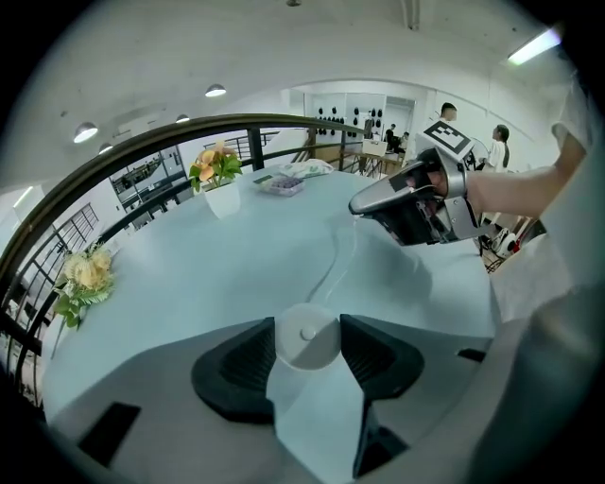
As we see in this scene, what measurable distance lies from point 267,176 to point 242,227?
245 millimetres

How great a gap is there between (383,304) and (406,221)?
0.385ft

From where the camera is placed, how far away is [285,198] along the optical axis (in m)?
0.34

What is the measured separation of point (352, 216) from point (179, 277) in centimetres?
31.7

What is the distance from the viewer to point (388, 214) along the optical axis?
178mm

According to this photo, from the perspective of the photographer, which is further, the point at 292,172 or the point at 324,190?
the point at 292,172

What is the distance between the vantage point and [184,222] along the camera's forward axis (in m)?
0.28

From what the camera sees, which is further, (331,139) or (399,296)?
(331,139)

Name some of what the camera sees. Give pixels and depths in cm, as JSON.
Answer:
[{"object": "thin pale tape", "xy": [354, 248], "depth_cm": 20.9}]

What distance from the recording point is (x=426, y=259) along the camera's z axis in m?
0.19

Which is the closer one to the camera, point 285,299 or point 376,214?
point 285,299

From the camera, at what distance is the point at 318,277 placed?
171mm

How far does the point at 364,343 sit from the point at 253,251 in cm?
18.2

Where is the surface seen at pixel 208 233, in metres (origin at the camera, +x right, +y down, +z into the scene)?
(-0.185, -0.023, 0.242)

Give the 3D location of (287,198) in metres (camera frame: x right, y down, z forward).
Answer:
(-0.043, -0.114, 0.340)

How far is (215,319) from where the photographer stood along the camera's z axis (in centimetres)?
12.9

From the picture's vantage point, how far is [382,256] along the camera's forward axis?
195 millimetres

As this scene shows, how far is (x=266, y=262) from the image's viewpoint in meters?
0.19
